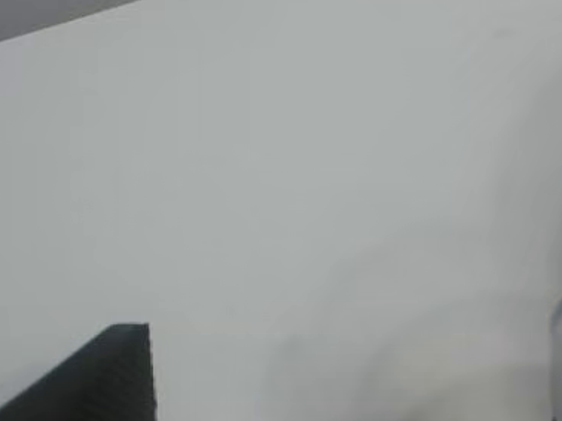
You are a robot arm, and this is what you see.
pixel (x=125, y=240) depth:
0.25 m
depth to pixel (x=428, y=289):
0.20 m
nearer of pixel (x=307, y=125) and pixel (x=94, y=69):
Pixel (x=307, y=125)
pixel (x=186, y=103) or pixel (x=299, y=228) in front:
Pixel (x=299, y=228)
estimated depth of pixel (x=2, y=237):
0.27 m
